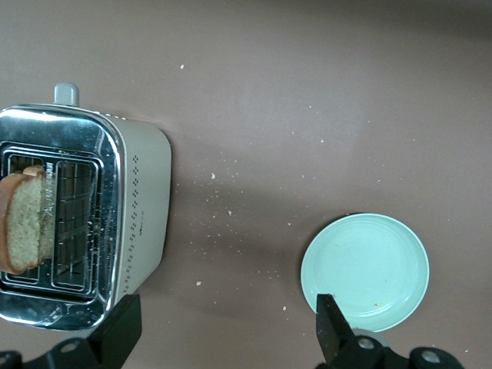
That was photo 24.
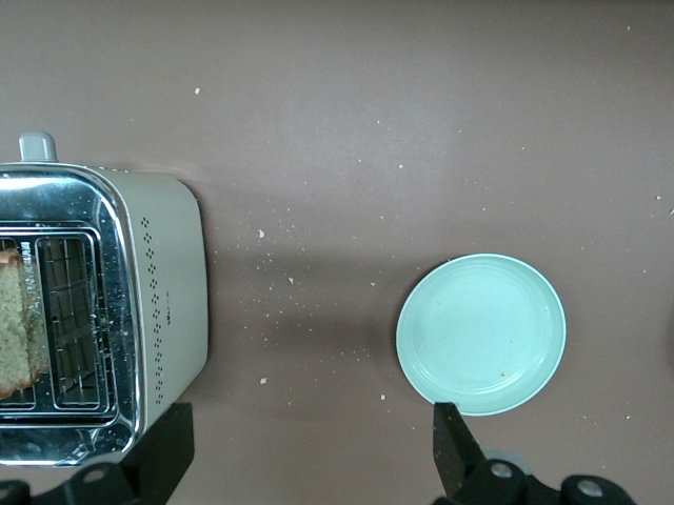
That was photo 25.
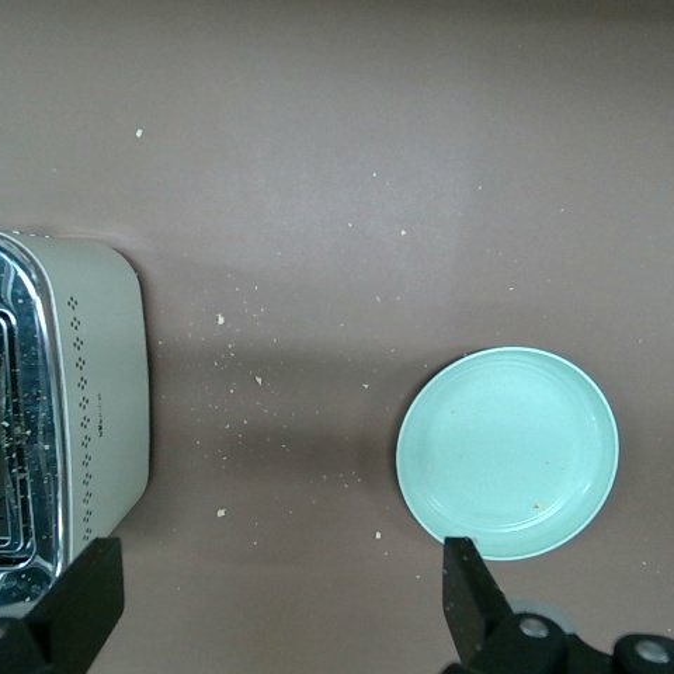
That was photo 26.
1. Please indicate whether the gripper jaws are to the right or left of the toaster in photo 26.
right
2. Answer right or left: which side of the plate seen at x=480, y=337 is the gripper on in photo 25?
left
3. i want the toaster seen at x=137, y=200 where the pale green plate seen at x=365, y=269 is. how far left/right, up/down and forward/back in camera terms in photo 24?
32.1 cm to the right, then 11.8 cm down, then 13.2 cm forward
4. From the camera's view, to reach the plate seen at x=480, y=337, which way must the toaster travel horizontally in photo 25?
right
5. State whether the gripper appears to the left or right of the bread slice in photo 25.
right
